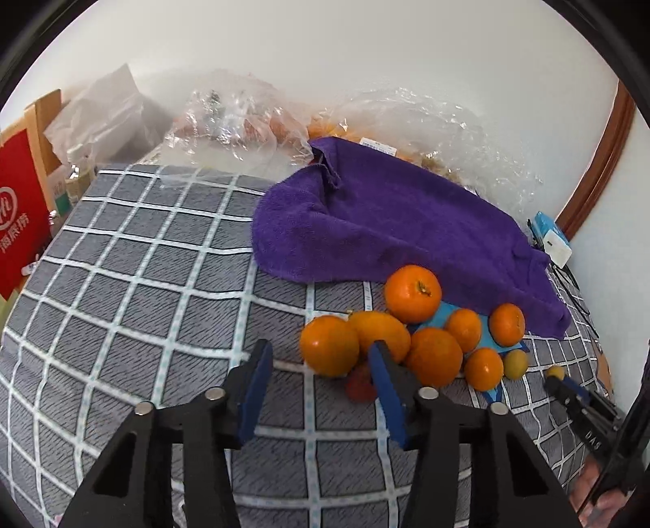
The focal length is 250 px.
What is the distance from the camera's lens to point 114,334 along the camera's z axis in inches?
4.35

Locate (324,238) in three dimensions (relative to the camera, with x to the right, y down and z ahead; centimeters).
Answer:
(0.2, -2.8, 15.8)

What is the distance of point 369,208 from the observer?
25.1 centimetres

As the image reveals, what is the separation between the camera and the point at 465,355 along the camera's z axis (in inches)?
6.55

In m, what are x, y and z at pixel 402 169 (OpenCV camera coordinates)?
(0.113, -0.155, 0.309)

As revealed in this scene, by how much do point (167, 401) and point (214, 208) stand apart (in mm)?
160

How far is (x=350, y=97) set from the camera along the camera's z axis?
316 millimetres

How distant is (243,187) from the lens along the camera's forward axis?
0.726 ft

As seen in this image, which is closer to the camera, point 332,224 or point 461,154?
point 332,224

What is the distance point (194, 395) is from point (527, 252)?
16.41 inches

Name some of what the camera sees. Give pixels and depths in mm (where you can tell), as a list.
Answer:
- grey checked cloth (142,293): 135 mm
- red paper bag (18,228)
- orange (330,345): 122 mm
- small red fruit (360,386): 123 mm

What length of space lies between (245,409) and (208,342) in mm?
71

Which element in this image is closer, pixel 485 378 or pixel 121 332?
pixel 121 332

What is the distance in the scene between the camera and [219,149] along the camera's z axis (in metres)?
0.233

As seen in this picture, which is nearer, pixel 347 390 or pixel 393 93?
pixel 347 390

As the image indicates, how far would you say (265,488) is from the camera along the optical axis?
0.086 metres

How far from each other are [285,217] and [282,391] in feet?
0.337

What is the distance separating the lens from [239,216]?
20.1 centimetres
